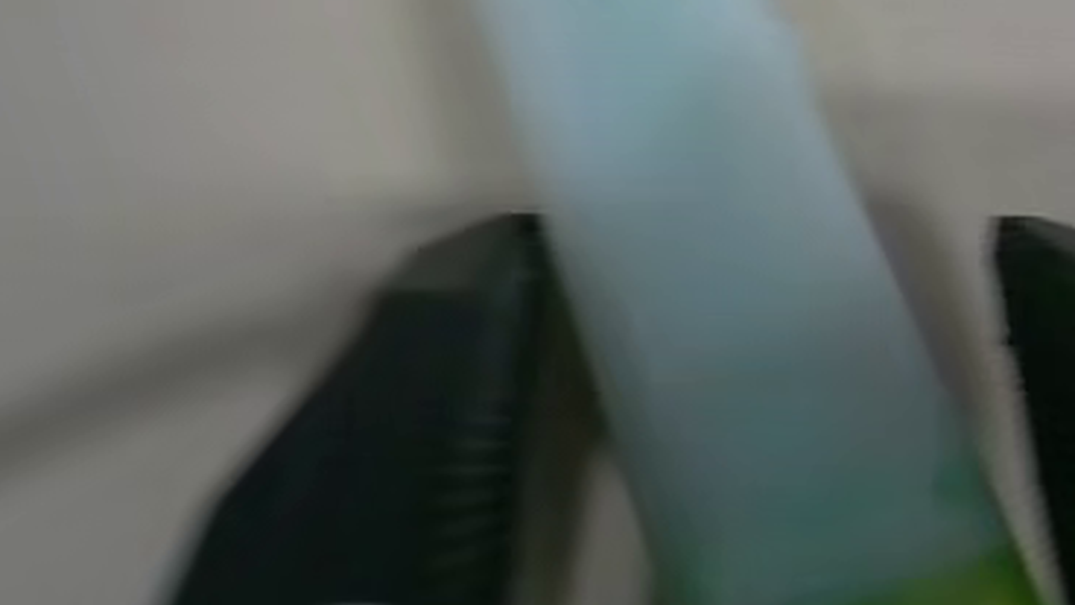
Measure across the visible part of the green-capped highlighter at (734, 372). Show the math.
True size ~ 2.6 cm
Edges: (608, 414), (907, 315)
Apparent size = sqrt((907 - 608)**2 + (414 - 315)**2) = 315 px
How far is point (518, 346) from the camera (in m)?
0.087
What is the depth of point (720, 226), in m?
0.100
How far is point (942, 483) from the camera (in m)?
0.089
